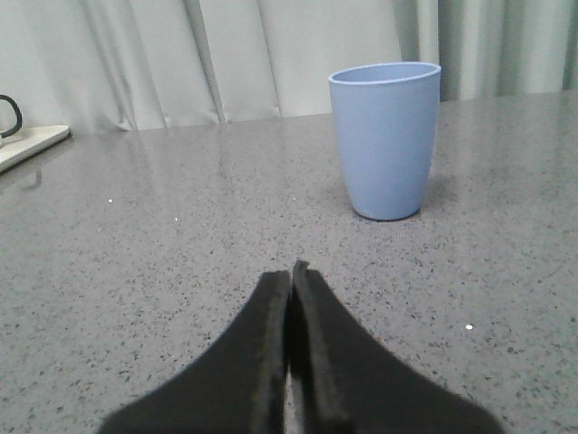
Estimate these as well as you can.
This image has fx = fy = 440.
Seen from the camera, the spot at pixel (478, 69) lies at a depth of 65 cm.
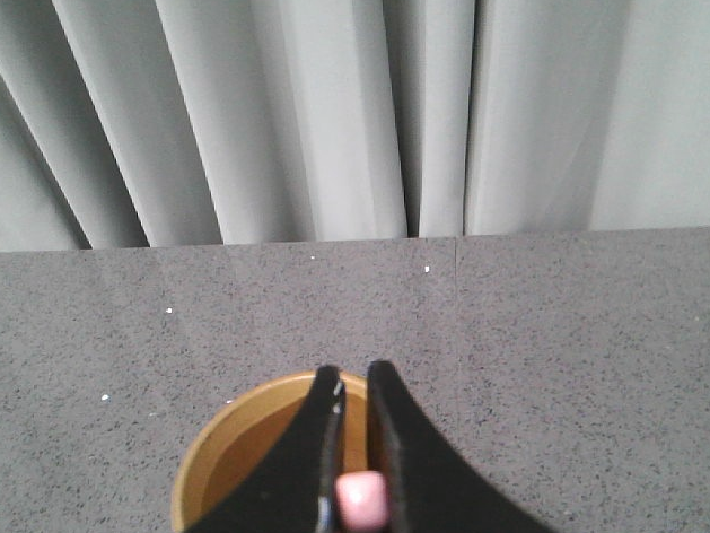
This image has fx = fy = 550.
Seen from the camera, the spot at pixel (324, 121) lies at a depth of 48 cm.
